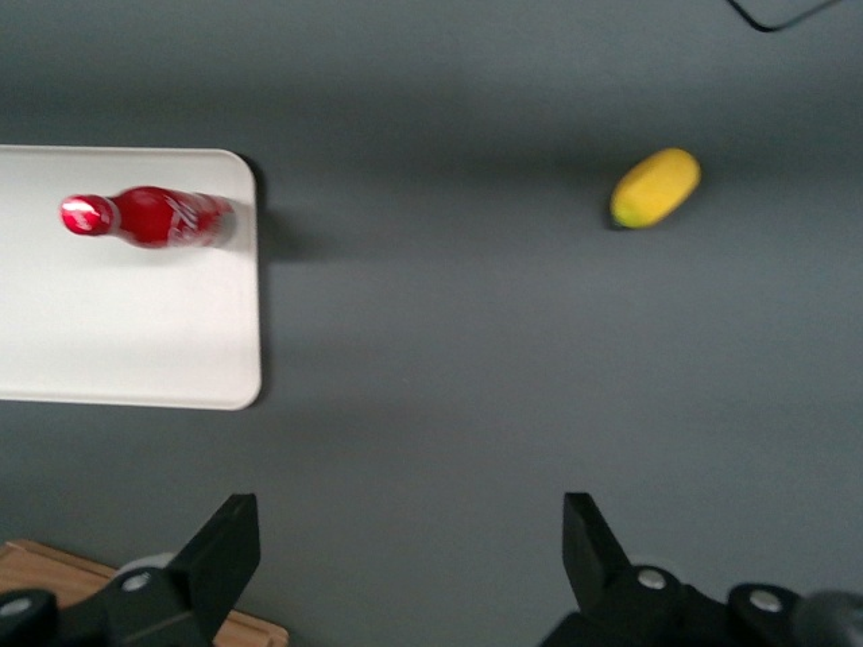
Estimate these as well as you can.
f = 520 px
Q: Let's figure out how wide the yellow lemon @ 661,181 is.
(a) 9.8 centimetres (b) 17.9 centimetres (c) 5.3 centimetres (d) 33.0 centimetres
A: c
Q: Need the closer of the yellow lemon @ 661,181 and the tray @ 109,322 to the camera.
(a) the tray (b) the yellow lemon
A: b
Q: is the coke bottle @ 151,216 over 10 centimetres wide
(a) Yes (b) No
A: b
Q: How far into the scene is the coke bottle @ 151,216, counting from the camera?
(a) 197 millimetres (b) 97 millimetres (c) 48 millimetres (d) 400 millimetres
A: d
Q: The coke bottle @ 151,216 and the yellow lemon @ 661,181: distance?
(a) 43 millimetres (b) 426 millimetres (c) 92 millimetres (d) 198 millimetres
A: b
